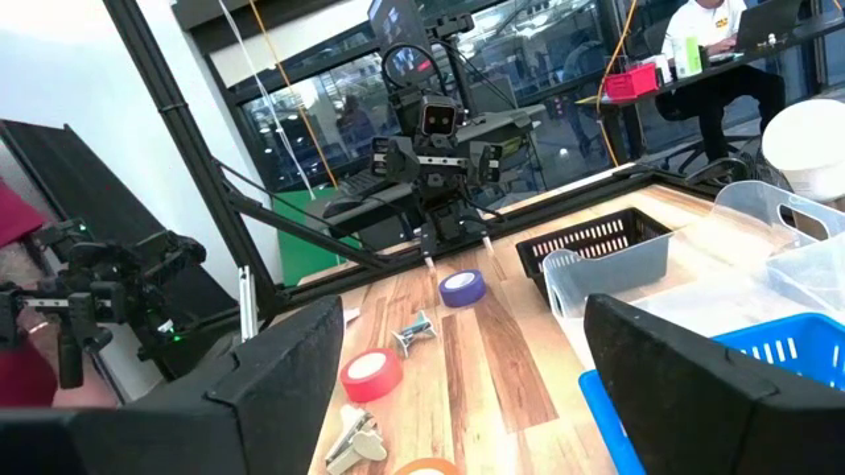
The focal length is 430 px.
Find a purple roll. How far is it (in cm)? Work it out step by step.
Location: (462, 285)
Opposite edges: (443, 296), (482, 281)
Size in the image = √((482 − 443)² + (296 − 281)²) = 42 px
Actual size ≈ 5.7 cm
Distance = focal length × actual size / size in the image = 430 × 5.7 / 42 = 58.4 cm
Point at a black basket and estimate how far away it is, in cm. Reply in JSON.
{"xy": [597, 238], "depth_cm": 53.8}
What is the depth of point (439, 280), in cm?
68.2
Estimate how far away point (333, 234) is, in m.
1.19
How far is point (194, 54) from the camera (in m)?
3.26
